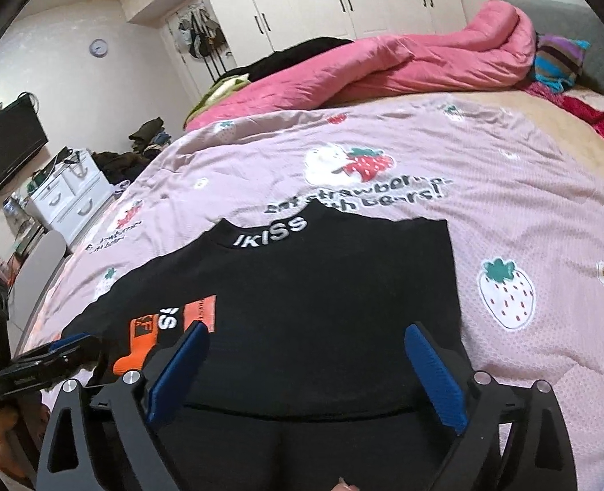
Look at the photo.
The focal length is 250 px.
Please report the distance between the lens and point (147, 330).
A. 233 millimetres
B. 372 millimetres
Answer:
A. 233 millimetres
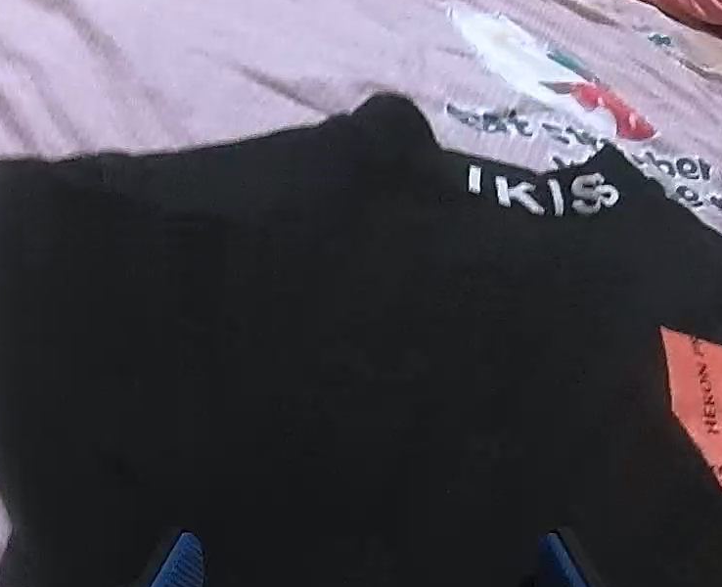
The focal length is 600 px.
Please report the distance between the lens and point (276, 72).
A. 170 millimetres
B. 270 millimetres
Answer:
B. 270 millimetres
